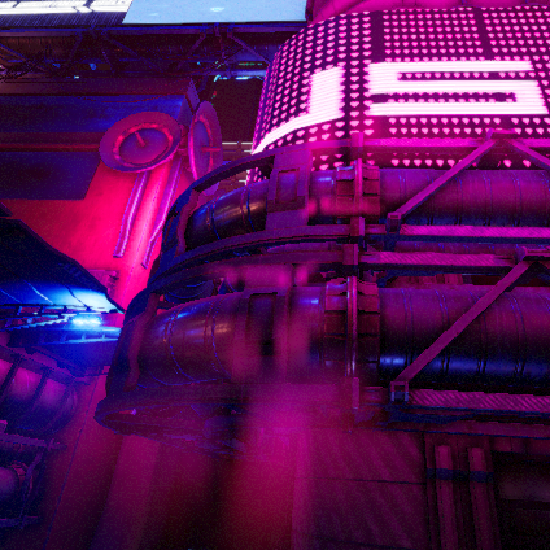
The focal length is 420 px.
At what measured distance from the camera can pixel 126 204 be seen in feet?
69.8

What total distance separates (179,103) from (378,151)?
20.7 m

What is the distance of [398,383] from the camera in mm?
4885

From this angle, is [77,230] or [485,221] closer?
[485,221]

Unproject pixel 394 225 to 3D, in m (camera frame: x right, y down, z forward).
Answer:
(1.90, -0.80, 6.32)

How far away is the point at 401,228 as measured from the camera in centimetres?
655

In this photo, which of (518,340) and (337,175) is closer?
(518,340)

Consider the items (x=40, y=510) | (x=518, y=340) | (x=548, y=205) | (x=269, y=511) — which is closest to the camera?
(x=518, y=340)

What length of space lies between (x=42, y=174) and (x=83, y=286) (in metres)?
17.2

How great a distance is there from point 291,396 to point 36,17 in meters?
32.5

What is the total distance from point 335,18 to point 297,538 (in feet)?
45.0

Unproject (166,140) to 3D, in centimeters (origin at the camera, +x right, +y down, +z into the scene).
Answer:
(-551, -701, 2135)

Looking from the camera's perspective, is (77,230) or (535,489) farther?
(77,230)

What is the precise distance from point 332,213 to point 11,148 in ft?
78.8

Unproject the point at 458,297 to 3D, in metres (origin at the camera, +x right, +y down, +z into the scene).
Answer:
(2.64, 0.31, 5.80)

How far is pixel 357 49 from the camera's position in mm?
10939

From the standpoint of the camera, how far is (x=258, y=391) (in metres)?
5.55

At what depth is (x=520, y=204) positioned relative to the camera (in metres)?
6.72

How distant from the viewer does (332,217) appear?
289 inches

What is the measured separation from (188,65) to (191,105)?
4842 cm

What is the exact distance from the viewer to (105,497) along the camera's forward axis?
18664 mm

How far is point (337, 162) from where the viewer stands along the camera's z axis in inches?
365

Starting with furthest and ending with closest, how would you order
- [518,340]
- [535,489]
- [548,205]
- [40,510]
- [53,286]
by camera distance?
1. [40,510]
2. [53,286]
3. [535,489]
4. [548,205]
5. [518,340]
